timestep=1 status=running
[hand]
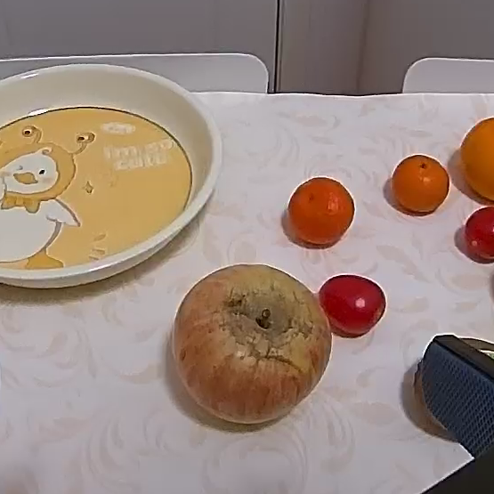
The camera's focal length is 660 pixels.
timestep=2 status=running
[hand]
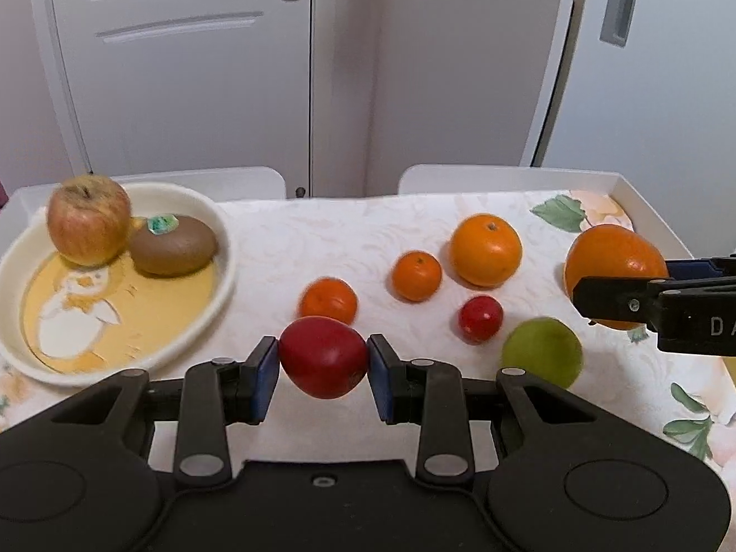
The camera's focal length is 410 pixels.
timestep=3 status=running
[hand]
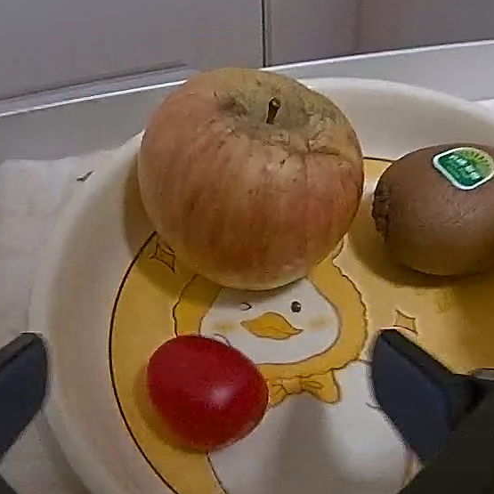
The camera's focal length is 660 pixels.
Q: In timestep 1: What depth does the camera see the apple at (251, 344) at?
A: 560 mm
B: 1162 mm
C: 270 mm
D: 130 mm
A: C
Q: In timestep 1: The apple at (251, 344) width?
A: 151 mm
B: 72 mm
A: B
